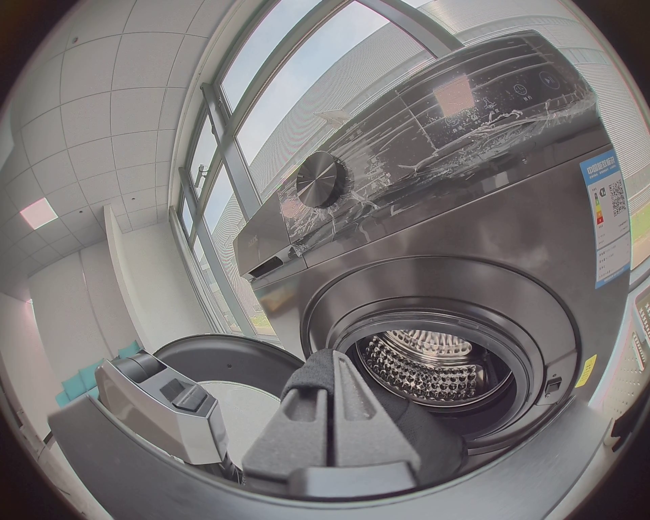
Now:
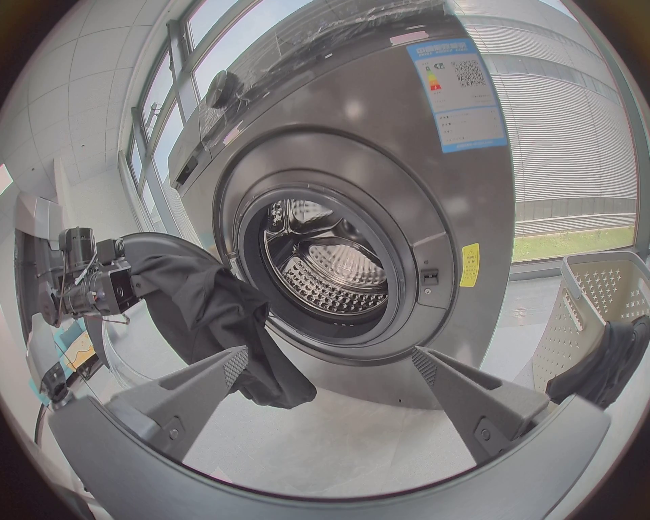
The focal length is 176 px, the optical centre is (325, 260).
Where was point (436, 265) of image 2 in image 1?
[561, 375]
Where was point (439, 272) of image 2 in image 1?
[561, 380]
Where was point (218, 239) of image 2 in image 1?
[305, 341]
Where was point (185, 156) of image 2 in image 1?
[264, 253]
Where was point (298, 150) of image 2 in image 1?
[447, 278]
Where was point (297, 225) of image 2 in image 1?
hidden
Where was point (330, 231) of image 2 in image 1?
hidden
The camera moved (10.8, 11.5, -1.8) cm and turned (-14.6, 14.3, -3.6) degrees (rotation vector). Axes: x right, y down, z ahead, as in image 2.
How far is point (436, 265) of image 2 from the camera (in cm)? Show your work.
Match in image 1: (561, 375)
Lens distortion: too large to triangulate
Estimated depth ≈ 18.7 cm
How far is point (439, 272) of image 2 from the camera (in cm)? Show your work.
Match in image 1: (561, 380)
Lens distortion: too large to triangulate
Estimated depth ≈ 18.9 cm
